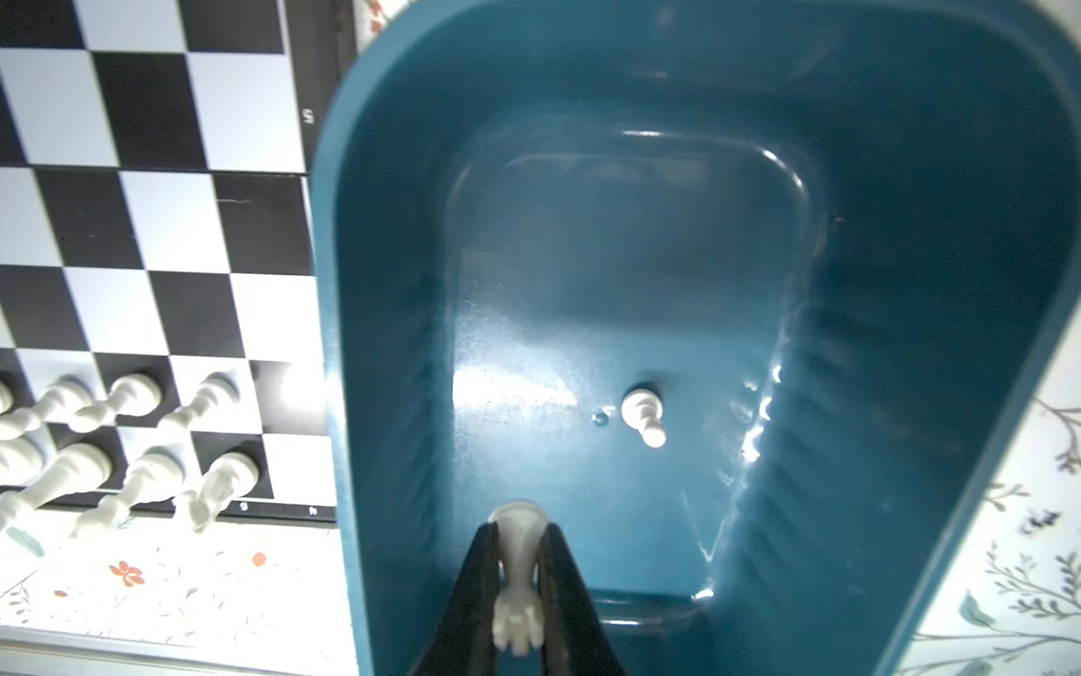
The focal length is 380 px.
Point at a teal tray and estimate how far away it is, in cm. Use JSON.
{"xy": [877, 292], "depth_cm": 11.8}
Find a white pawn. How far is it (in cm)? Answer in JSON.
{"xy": [644, 417], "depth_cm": 14.6}
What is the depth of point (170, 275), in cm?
13.9
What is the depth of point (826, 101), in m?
0.10
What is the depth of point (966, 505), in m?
0.09
